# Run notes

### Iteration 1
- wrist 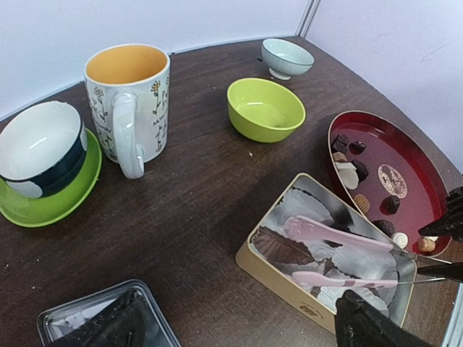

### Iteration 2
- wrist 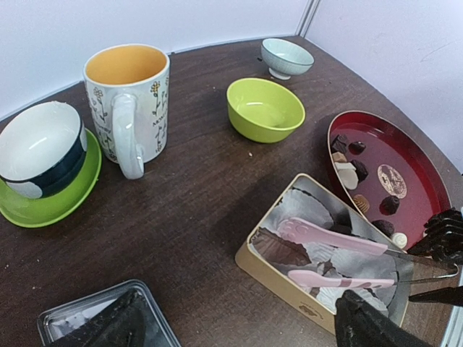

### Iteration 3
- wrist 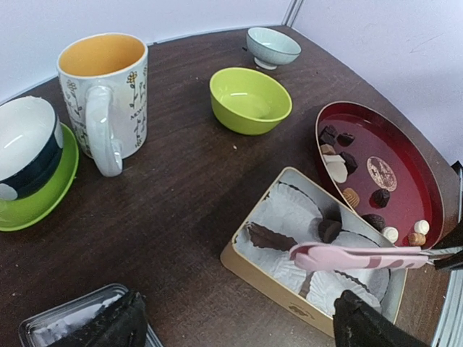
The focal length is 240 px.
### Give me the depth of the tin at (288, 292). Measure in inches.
7.3 inches.

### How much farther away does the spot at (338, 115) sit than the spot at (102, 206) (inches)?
7.7 inches.

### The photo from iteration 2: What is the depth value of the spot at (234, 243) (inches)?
10.0 inches.

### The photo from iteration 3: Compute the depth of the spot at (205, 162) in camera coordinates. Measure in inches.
11.4 inches.

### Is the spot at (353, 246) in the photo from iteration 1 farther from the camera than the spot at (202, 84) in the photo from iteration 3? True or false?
False.

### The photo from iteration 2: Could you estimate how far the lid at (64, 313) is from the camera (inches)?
6.6 inches.

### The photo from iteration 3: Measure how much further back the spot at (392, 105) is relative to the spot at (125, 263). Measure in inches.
13.8 inches.

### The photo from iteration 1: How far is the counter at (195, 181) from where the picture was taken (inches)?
11.3 inches.

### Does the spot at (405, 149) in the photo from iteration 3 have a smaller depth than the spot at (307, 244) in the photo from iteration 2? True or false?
False.

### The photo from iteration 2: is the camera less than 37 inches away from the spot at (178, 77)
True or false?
True.

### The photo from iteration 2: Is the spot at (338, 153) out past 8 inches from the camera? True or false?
True.

